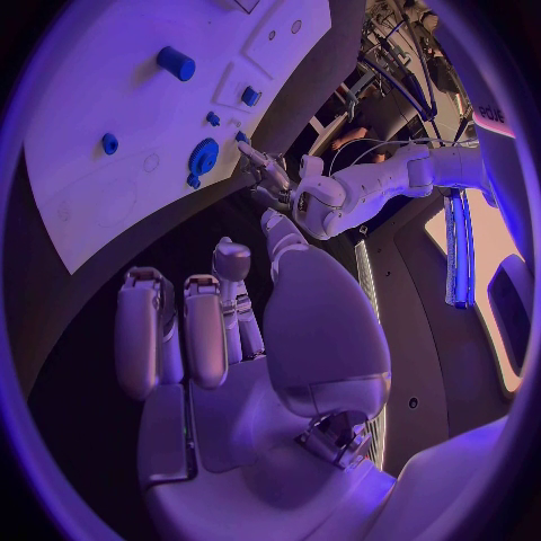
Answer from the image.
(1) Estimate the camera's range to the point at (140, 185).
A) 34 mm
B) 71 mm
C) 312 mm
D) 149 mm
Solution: D
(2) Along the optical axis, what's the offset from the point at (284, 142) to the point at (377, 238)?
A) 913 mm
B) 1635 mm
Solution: B
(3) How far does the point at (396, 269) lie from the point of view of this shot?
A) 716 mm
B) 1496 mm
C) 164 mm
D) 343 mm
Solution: B
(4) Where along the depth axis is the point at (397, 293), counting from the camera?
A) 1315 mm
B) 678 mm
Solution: A
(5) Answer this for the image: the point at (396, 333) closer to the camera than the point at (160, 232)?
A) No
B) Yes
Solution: A
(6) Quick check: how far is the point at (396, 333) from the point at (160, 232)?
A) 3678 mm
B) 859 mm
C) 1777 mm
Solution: C
